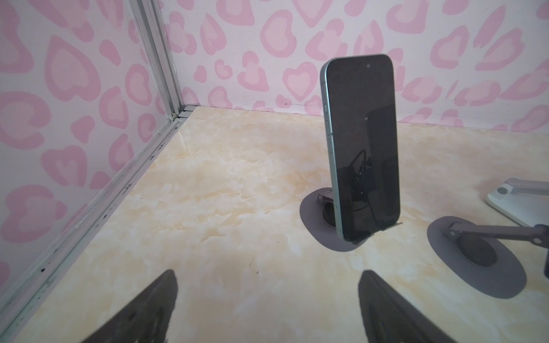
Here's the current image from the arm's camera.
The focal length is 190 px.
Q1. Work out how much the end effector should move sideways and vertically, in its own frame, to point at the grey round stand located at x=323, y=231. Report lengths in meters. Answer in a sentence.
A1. The gripper should go 0.065 metres to the right and 0.074 metres down.

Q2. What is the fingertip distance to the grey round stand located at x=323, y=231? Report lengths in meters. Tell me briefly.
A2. Close to 0.147 metres.

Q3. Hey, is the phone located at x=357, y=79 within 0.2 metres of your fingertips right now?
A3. yes

